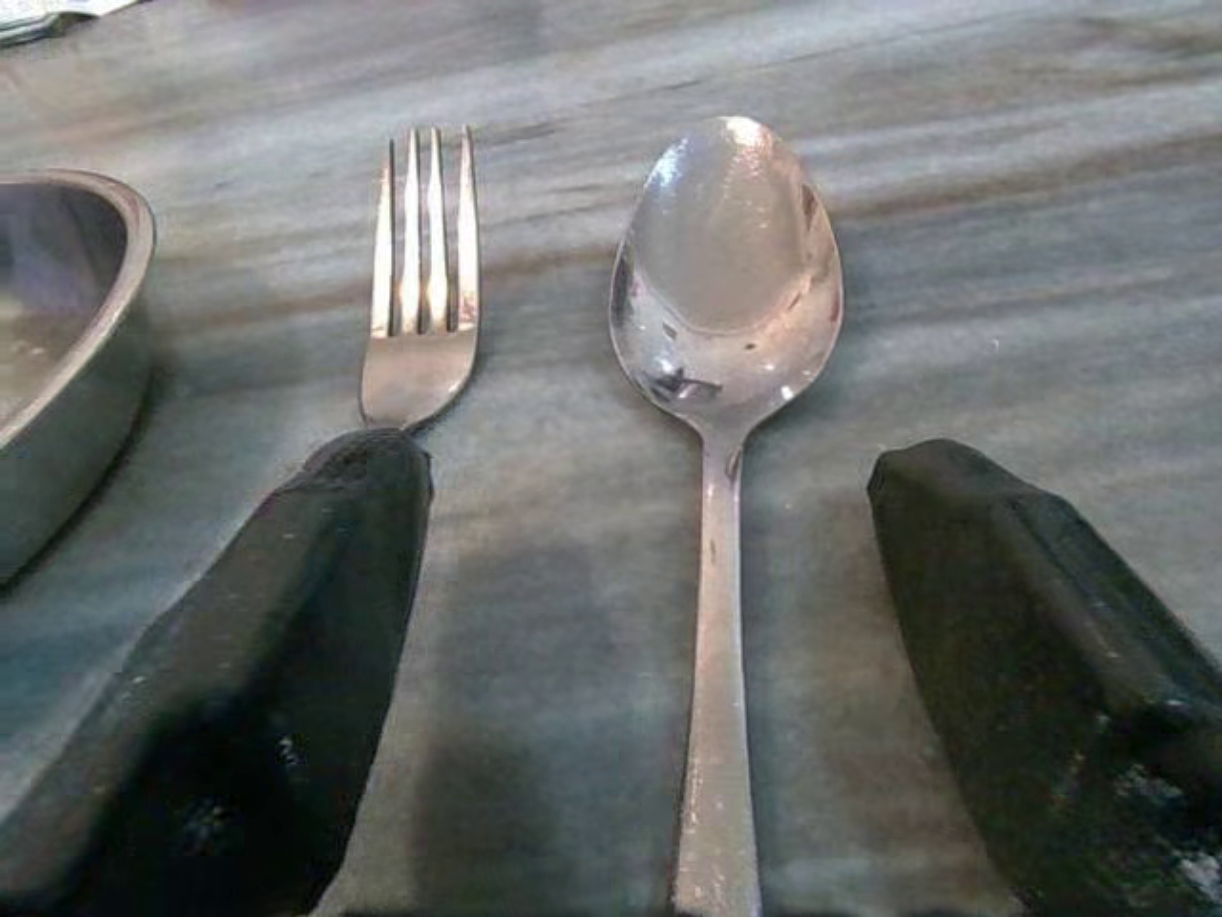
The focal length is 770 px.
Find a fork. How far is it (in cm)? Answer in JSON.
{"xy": [422, 319], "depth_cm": 15.3}
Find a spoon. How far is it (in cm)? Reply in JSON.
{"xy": [728, 295], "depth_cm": 12.1}
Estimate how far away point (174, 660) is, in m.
0.06
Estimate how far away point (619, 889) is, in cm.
7.9
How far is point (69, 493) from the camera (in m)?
0.13
